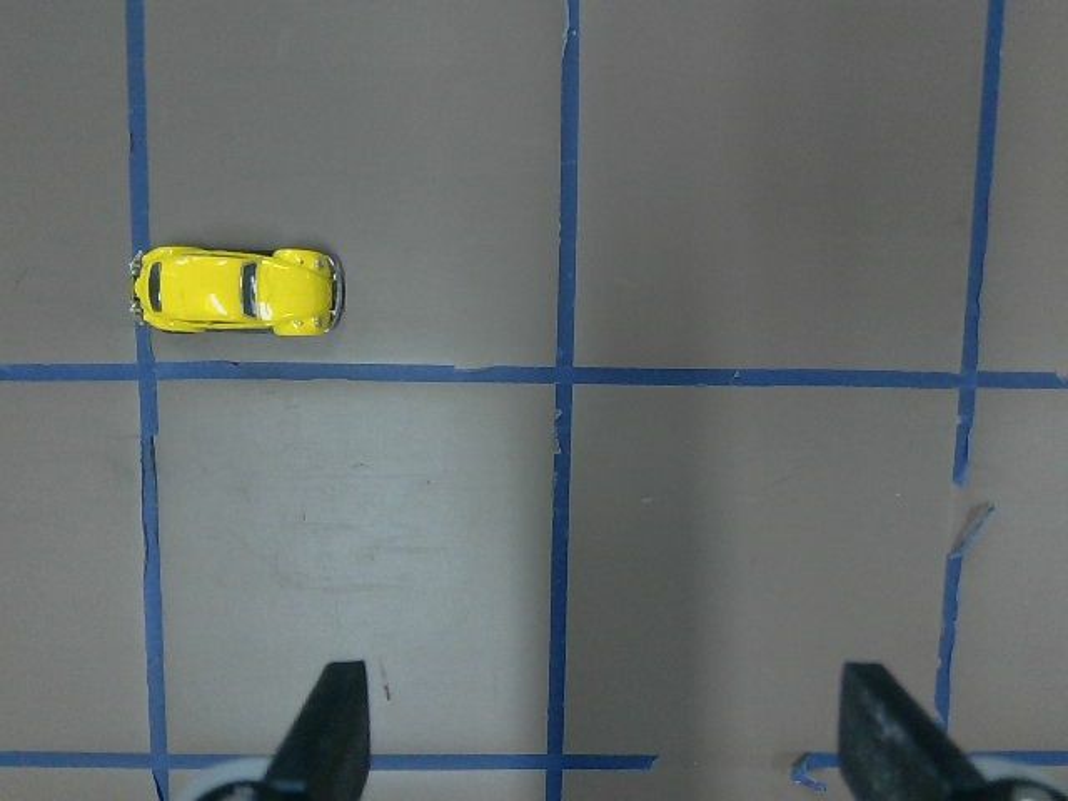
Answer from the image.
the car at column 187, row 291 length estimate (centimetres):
11.5
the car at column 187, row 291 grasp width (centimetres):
4.2
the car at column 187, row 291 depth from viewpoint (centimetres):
41.1
